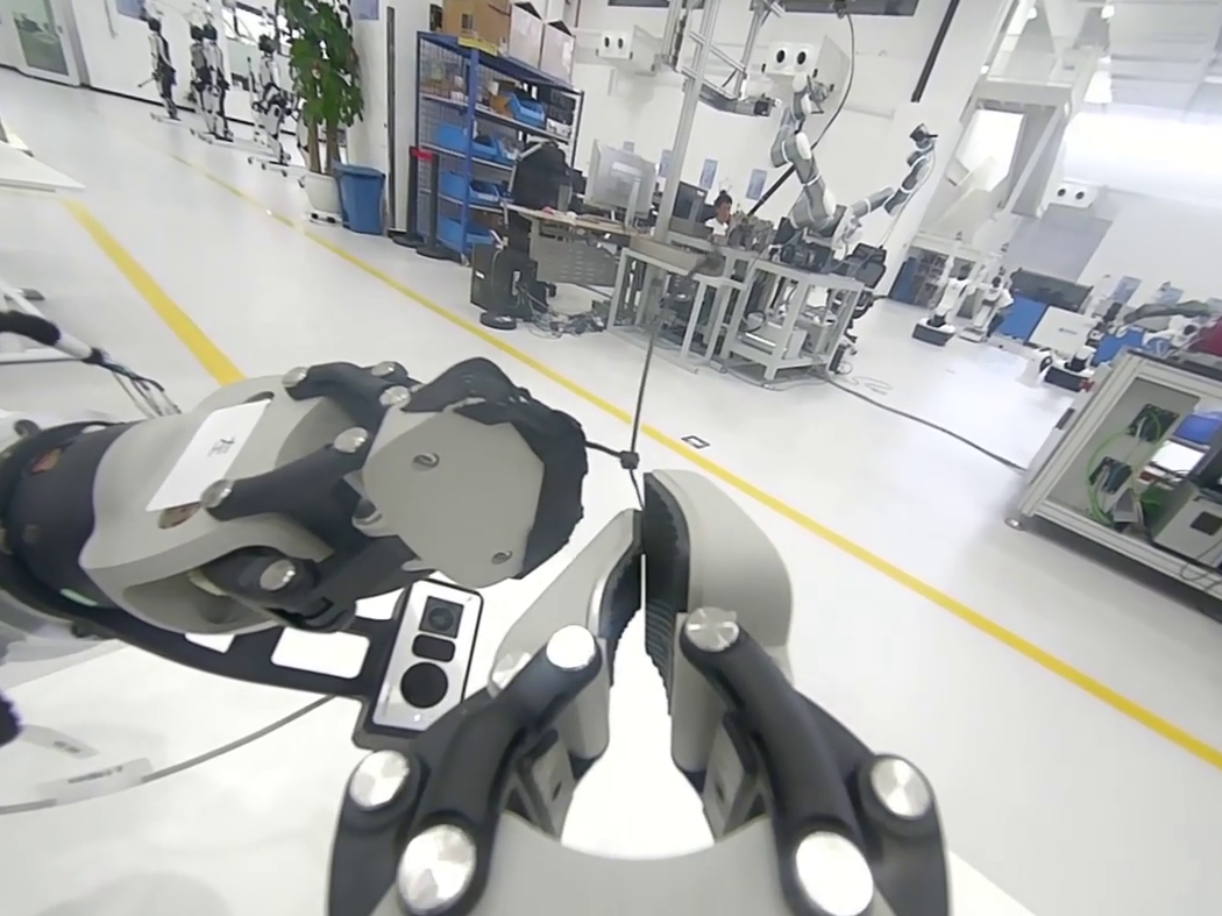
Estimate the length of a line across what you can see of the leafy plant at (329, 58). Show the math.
Physical span ≈ 52.6 cm
Edges: (292, 66), (357, 52)
Apparent span = √((357 − 292)² + (66 − 52)²) = 66 px
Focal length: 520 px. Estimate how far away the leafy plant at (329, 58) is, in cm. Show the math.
Depth = focal length × physical span / apparent span = 520 × 52.6 / 66 = 414.4 cm
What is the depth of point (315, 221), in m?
4.679
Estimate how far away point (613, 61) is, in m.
5.002
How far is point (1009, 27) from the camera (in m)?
4.569
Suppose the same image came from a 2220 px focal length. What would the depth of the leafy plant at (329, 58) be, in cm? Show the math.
Depth = focal length × physical span / apparent span = 2220 × 52.6 / 66 = 1769.3 cm
